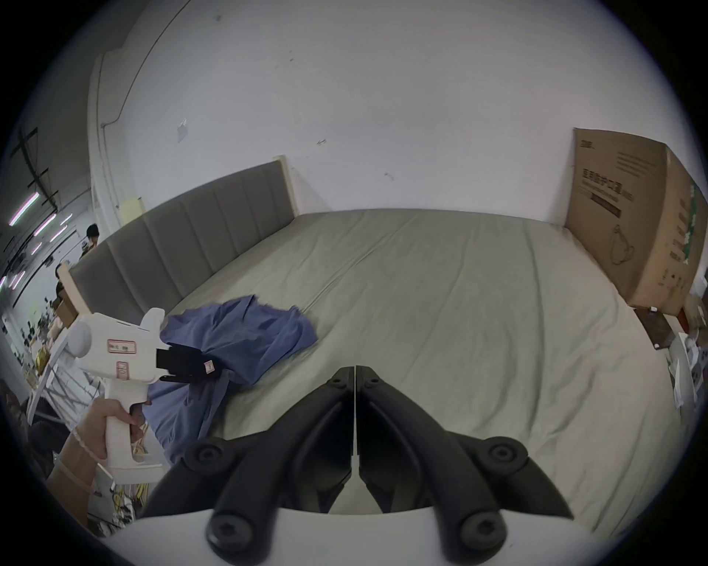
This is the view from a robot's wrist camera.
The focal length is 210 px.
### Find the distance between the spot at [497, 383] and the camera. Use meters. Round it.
About 0.25 meters.

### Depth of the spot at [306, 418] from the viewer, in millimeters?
About 63 millimeters.

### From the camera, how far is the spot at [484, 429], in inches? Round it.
About 8 inches.

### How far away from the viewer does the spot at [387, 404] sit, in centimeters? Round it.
About 7 centimeters.

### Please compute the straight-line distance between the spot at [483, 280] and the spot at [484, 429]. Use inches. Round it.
About 14 inches.

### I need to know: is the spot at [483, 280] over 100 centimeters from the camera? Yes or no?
No.

